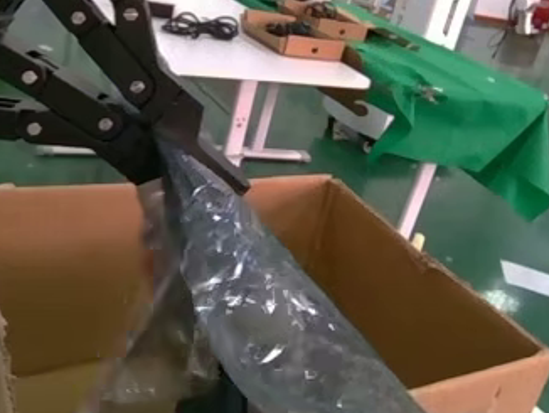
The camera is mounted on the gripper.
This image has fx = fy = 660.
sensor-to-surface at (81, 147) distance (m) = 0.21
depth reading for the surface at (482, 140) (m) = 1.85
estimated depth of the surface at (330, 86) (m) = 1.53
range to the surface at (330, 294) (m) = 0.59
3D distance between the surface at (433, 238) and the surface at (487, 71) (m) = 0.76
